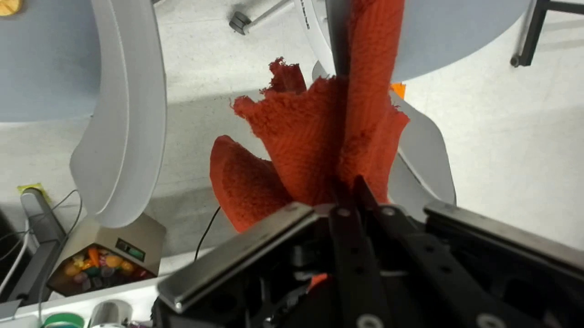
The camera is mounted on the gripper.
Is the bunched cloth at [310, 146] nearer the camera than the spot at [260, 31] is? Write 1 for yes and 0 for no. 1
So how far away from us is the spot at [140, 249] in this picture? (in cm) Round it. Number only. 127
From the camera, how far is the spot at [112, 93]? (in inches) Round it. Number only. 17
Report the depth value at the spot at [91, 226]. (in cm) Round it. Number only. 122
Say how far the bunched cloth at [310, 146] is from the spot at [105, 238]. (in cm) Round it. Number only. 123
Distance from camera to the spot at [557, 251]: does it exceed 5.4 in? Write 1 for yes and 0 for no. 0
